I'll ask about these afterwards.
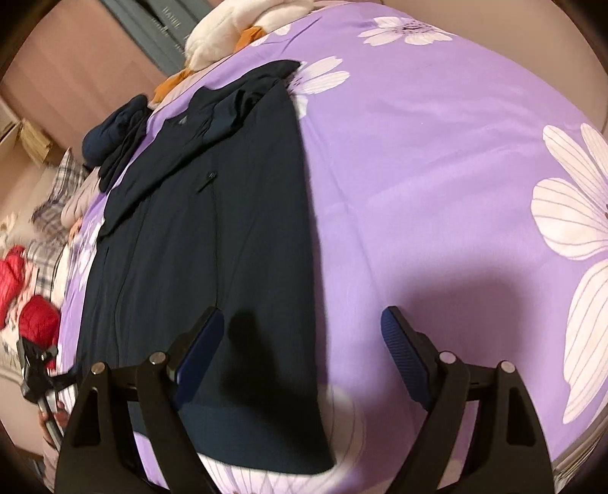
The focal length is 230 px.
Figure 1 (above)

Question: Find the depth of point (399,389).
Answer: 9.1 cm

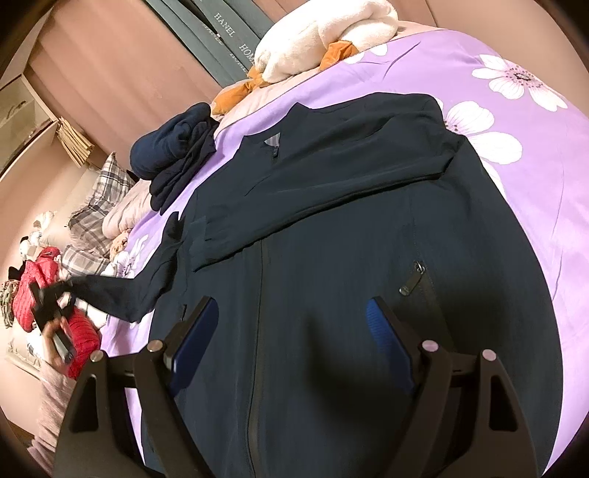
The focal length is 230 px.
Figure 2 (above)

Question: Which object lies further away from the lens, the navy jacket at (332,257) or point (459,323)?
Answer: the navy jacket at (332,257)

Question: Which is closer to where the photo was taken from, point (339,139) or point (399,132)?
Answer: point (399,132)

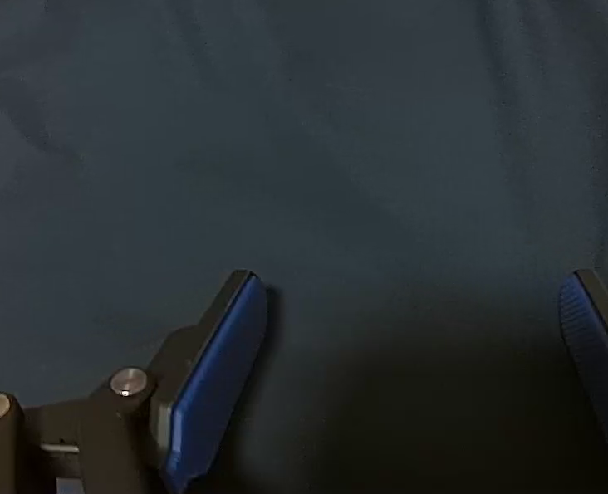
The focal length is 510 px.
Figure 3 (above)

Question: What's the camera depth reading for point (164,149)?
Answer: 17.1 cm

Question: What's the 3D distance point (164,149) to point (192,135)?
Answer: 1.1 cm

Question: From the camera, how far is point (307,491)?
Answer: 11.0 cm

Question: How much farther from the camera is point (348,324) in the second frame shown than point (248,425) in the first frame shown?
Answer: 6.5 cm

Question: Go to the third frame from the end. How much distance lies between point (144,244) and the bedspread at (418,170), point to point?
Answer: 29.9 cm

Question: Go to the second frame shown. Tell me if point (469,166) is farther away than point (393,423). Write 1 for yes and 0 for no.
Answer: 1

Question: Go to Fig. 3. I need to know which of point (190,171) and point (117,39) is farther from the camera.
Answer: point (117,39)

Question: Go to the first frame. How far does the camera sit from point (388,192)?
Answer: 14.2 cm

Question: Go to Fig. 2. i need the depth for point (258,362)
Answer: 18.6 cm

